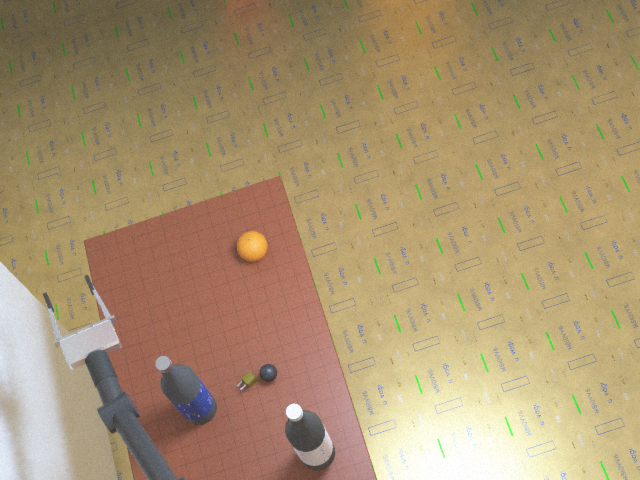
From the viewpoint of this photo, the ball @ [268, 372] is 2.41 metres away.
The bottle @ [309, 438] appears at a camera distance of 2.16 metres.
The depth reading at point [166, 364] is 2.17 metres.
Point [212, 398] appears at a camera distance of 2.40 metres.
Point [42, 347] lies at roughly 2.79 metres from the camera.
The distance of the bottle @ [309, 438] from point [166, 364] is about 0.32 metres.
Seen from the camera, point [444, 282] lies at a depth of 3.20 metres.
